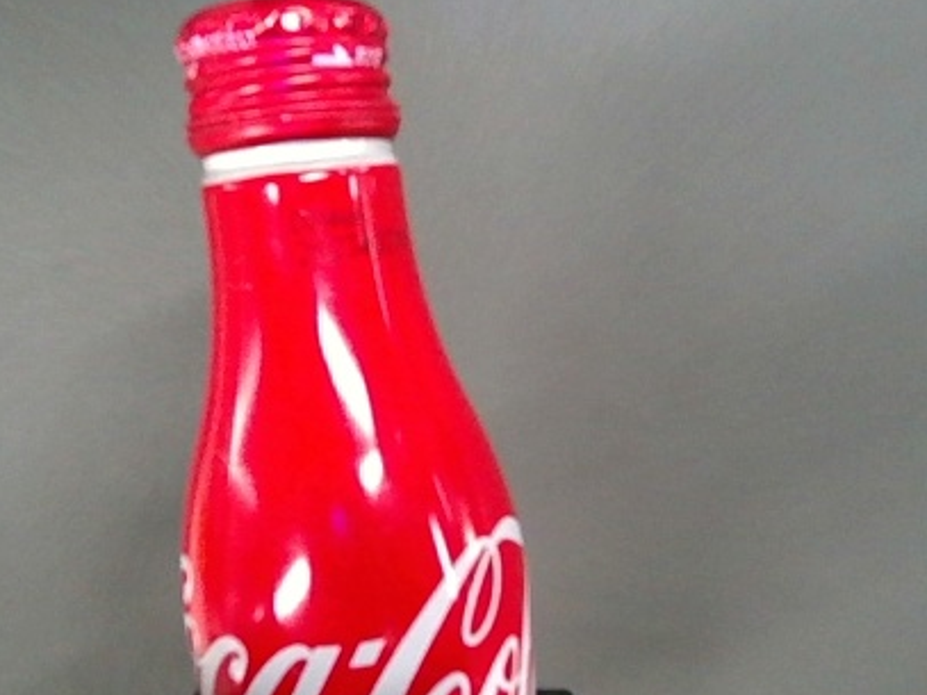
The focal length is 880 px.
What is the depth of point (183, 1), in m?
0.24
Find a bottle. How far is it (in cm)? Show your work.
Position in the image: (356, 589)
Edge pixels: (189, 499), (500, 475)
Apparent span = √((500 - 189)² + (499 - 475)²) = 312 px
Real span ≈ 4.2 cm
Depth = focal length × real span / apparent span = 880 × 4.2 / 312 = 11.8 cm
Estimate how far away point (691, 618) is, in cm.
29.5
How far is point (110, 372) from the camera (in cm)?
25.7
